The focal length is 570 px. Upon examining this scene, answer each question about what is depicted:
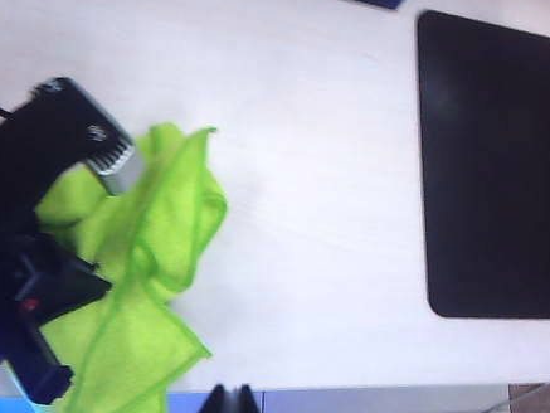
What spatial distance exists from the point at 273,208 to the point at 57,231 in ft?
0.49

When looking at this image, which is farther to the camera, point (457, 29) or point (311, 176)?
point (457, 29)

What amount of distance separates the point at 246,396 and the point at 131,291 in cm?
27.3

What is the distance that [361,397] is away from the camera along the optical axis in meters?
1.24

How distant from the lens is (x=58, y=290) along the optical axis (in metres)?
0.31

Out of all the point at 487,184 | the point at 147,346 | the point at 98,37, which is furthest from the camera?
the point at 487,184

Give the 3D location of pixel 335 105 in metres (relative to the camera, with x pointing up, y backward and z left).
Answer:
(0.083, -0.461, -0.049)

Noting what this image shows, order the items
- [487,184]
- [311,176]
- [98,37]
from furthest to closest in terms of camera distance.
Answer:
[487,184] > [311,176] > [98,37]

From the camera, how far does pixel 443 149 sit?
1.601ft

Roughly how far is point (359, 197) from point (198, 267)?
0.461ft

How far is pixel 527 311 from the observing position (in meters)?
0.49

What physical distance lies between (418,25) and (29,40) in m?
0.32

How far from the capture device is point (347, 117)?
0.46m

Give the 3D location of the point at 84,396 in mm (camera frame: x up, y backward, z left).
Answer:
(-104, -325, 104)

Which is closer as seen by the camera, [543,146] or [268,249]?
[268,249]

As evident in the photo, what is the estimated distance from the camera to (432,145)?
1.590ft

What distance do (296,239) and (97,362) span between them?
16.3 centimetres

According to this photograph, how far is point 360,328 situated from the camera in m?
0.43

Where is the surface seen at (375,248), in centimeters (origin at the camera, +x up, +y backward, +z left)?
(-3.3, -45.1, -7.9)

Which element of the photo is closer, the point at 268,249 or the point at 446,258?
the point at 268,249

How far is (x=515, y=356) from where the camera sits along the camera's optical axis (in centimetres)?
47.8

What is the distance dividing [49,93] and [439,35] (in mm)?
364

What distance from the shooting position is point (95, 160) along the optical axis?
0.26 metres
